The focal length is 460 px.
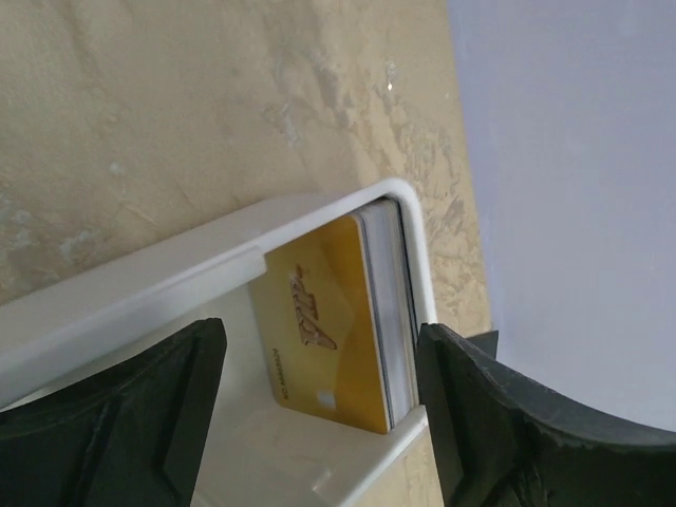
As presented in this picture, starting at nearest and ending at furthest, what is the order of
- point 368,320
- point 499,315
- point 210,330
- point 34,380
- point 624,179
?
point 34,380 < point 210,330 < point 368,320 < point 624,179 < point 499,315

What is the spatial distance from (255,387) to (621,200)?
221mm

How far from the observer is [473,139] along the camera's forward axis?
0.290 metres

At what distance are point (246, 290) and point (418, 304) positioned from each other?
69 millimetres

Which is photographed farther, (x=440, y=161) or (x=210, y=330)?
(x=440, y=161)

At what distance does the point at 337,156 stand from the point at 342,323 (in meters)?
0.086

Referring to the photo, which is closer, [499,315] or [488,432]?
[488,432]

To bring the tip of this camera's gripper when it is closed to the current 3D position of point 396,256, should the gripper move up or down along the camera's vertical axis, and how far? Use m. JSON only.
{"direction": "up", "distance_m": 0.025}

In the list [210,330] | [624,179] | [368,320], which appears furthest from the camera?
[624,179]

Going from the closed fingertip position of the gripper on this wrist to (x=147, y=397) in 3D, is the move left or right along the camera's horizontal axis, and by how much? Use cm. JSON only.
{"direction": "left", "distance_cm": 3.2}

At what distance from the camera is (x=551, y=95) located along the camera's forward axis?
25.3 cm

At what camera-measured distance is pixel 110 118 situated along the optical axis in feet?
0.466

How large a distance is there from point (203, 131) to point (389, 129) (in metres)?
0.105

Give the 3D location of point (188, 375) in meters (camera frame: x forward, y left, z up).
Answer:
(0.113, 0.037, -0.030)

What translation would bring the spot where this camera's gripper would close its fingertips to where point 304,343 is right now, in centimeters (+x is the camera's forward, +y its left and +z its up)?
(2.7, 0.7, -0.9)

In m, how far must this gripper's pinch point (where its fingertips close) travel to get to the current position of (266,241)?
0.039

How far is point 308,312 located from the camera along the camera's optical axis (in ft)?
0.552

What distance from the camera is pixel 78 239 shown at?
13.9 centimetres

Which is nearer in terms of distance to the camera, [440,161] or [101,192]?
[101,192]

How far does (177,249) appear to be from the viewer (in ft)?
0.450

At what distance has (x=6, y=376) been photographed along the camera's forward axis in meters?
0.087

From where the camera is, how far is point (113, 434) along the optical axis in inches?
3.02

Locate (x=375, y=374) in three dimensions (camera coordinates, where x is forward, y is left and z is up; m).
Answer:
(0.160, -0.013, -0.043)

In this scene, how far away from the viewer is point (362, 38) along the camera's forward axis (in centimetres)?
21.5

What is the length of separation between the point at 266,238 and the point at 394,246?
0.049 m

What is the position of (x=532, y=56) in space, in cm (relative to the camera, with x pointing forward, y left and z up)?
(25.1, -10.9, 11.0)

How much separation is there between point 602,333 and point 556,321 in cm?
3.0
